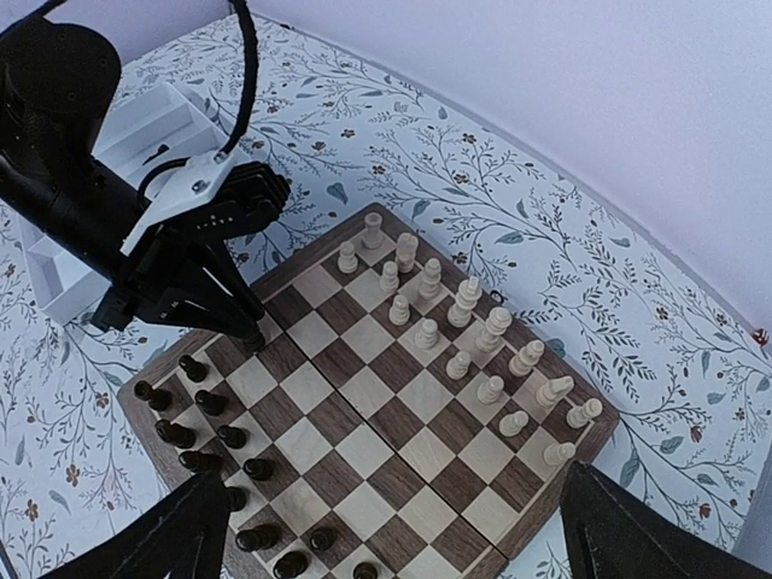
From the wrist camera view, how far is the dark pawn at (197, 370) from the fingertips? 229 millimeters
From the wrist camera view, how far is the board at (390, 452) from the fingertips? 179 millimeters
